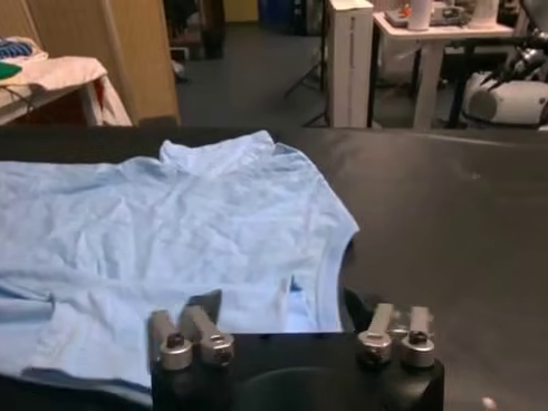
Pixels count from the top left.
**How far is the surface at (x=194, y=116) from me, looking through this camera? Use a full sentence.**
The z-distance from the camera to the surface at (x=194, y=116) is 2980 mm.

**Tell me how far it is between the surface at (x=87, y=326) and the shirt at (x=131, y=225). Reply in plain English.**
Straight-line distance, the surface at (x=87, y=326) to the shirt at (x=131, y=225): 127 mm.

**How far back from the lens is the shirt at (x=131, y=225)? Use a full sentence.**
The range from the camera to the shirt at (x=131, y=225) is 374 mm.

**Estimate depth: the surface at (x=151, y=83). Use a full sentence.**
The camera is separated from the surface at (x=151, y=83) by 2533 mm.

